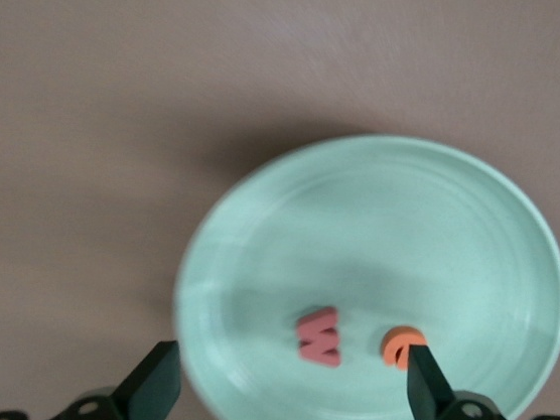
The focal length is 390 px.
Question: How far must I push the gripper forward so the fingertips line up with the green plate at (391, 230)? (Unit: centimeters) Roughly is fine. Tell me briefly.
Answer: About 5 cm.

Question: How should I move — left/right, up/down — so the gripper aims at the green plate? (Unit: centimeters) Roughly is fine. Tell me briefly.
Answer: Approximately 5 cm right and 4 cm up.

